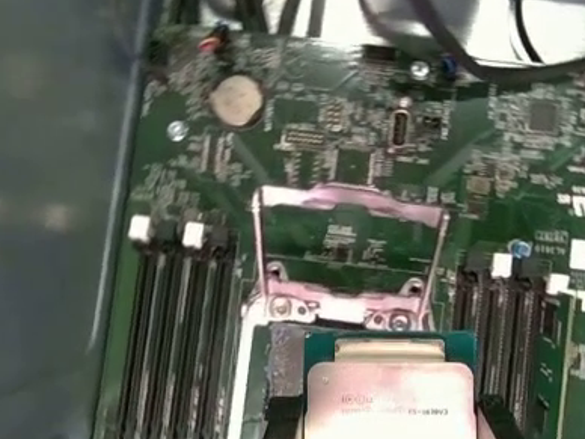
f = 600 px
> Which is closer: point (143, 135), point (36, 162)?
point (36, 162)
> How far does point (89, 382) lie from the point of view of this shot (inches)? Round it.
10
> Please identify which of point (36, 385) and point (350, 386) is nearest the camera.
point (350, 386)
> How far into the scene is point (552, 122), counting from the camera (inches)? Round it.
9
